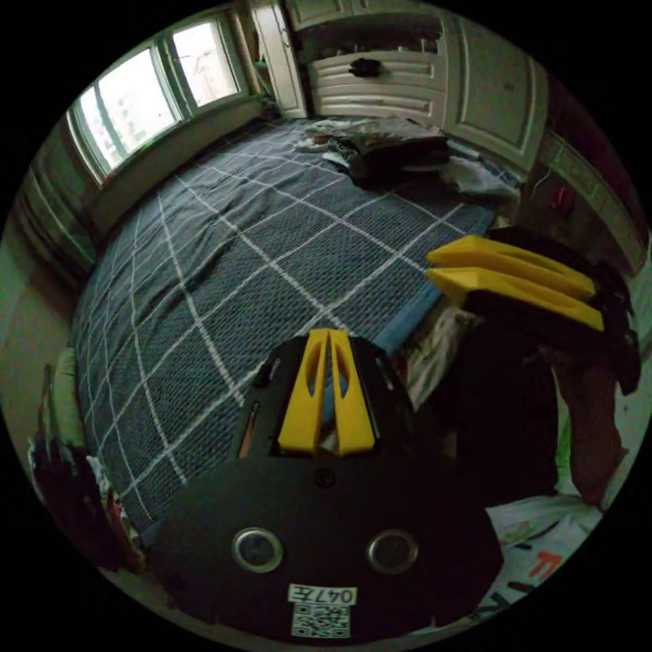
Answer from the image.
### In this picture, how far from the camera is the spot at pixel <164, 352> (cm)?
34.6 cm.

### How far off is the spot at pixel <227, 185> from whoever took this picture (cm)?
66.8 cm.

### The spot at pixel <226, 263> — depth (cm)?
43.1 cm.

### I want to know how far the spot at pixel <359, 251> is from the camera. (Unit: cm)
39.6 cm.

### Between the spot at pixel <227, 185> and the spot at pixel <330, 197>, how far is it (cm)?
58.6 cm.

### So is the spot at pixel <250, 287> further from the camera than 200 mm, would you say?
Yes.

